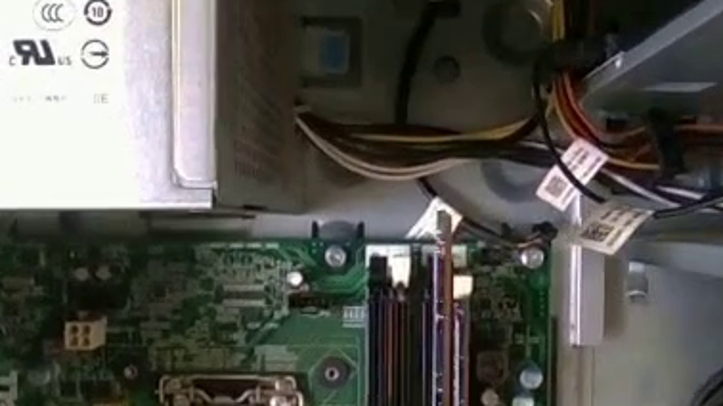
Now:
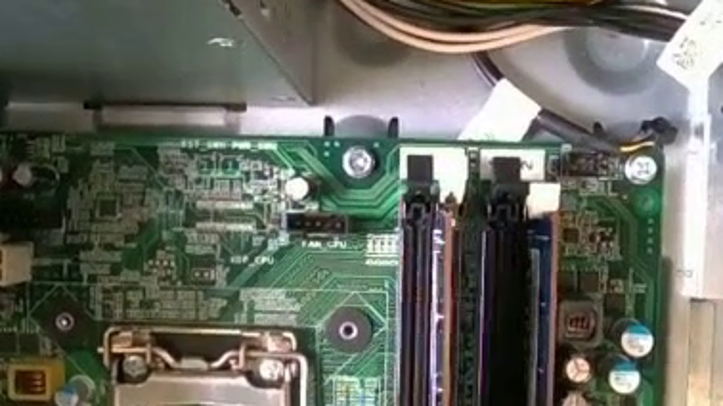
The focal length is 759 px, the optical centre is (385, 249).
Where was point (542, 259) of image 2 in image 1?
[460, 326]
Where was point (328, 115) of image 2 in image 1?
[314, 221]
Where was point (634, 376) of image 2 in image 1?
[529, 401]
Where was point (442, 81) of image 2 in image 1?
[395, 193]
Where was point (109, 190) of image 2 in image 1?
[161, 279]
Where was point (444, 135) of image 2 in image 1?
[397, 234]
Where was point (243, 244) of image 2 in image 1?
[257, 314]
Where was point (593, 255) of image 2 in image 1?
[502, 317]
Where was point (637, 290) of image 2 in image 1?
[533, 341]
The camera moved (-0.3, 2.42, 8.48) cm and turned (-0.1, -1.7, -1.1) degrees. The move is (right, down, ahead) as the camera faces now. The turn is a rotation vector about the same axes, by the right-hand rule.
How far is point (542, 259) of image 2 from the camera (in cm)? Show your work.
Match in image 1: (460, 326)
Lens distortion: small
Without the rotation = (460, 326) rotated by (0.1, 1.7, 1.1) degrees = (481, 327)
Shift in y = 327 - 259 = 68 px
Pixels from centre = 327 - 249 = 78 px
Depth = (focal length * move down - pixels from centre * move ahead) / shift = (759 * 2.42 - 78 * 8.48) / 68 = (1836.78 - 661.44) / 68 = 1175.34 / 68 = 17.3 cm
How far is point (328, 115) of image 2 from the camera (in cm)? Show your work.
Match in image 1: (314, 221)
Lens distortion: small
Without the rotation = (314, 221) rotated by (0.1, 1.7, 1.1) degrees = (337, 219)
Shift in y = 219 - 115 = 104 px
Pixels from centre = 219 - 249 = -30 px
Depth = (focal length * move down - pixels from centre * move ahead) / shift = (759 * 2.42 - (-30) * 8.48) / 104 = (1836.78 - (-254.4)) / 104 = 2091.18 / 104 = 20.1 cm
